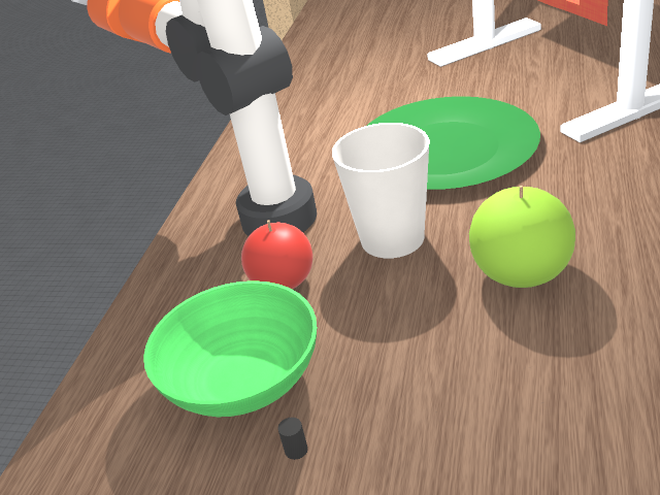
Q: The cup seen at 386,192 is less than 10 in from camera, true? Yes or no?
A: no
Q: The cap seen at 293,438 is less than 30 in from camera, true? Yes or no?
A: yes
Q: The bowl seen at 232,348 is less than 10 in from camera, true? Yes or no?
A: no
Q: The plate seen at 469,137 is less than 50 in from camera, true? Yes or no?
A: yes
